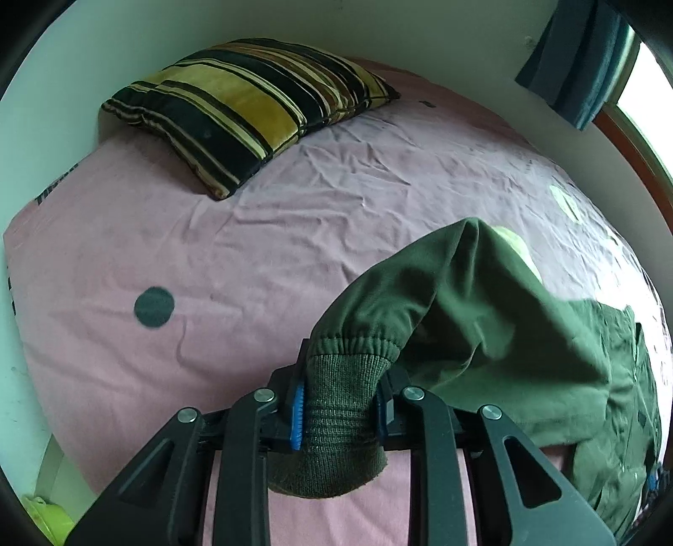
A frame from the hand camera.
How far away from the viewer does the spot at (454, 335) sit? -> 129 mm
How far away from the viewer does the spot at (189, 180) sit? -> 220 mm
How far away from the viewer does the spot at (359, 307) sit? -> 105 mm
How far away from the viewer does the spot at (547, 339) sit? -> 126 mm
How far away from the viewer does the spot at (406, 243) sit? -> 223 mm
How far away from the viewer does the spot at (327, 465) sit? -> 72 mm
Need depth of the spot at (458, 153) from the camera. -> 332 mm
